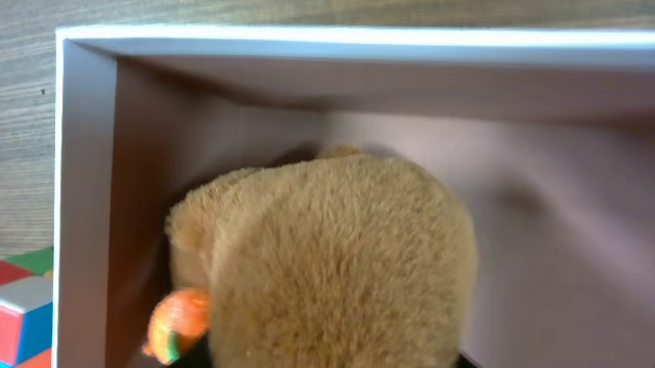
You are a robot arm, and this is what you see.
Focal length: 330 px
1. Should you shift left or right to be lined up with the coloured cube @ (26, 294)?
Left
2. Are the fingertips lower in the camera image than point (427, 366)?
No
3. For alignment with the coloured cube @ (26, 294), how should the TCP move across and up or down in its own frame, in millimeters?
Left by 132 millimeters, then down by 35 millimeters
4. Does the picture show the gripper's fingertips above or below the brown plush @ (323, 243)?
Below
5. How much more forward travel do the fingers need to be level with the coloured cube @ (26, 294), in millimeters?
39 millimeters
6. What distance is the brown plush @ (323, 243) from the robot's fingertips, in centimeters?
3.1 centimeters
